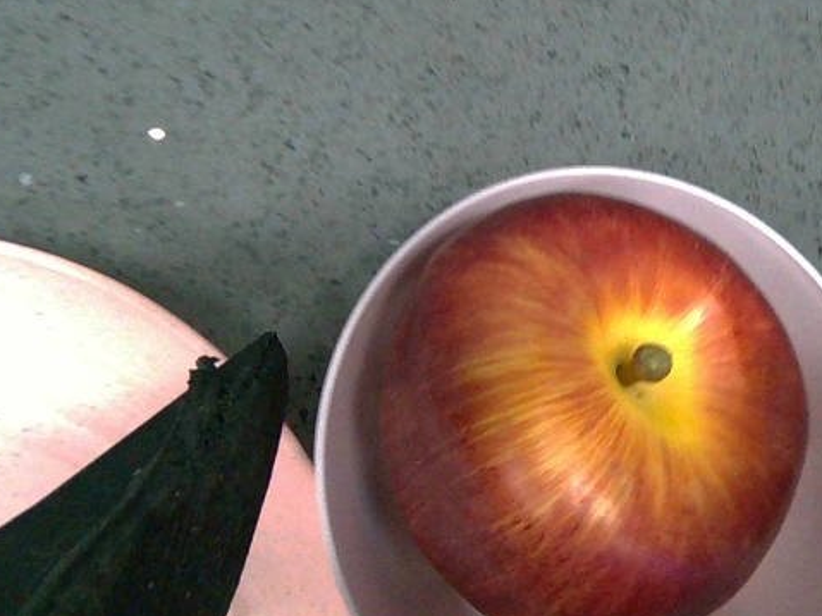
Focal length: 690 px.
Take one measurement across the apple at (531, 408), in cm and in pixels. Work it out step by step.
True span ≈ 7.0 cm
Endpoints: (381, 378), (801, 462)
Span in pixels = √((801 - 381)² + (462 - 378)²) = 428 px
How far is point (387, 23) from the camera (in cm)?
21.6
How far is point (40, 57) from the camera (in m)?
0.193
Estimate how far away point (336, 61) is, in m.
0.208
